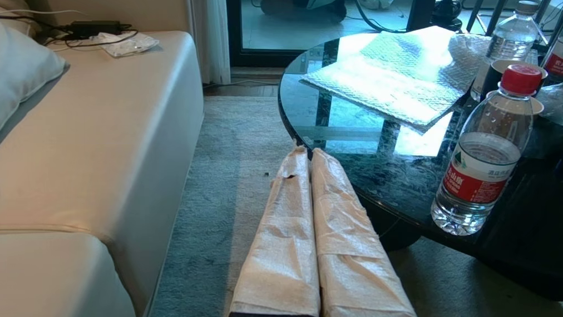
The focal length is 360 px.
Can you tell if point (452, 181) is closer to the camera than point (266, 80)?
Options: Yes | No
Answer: Yes
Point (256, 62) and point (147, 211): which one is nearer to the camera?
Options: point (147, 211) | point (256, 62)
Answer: point (147, 211)
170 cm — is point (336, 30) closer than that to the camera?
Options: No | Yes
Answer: No
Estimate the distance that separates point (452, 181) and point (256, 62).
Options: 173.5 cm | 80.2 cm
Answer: 173.5 cm
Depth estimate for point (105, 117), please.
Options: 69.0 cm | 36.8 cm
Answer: 69.0 cm
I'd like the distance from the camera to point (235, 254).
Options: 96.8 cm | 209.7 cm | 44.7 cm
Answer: 96.8 cm
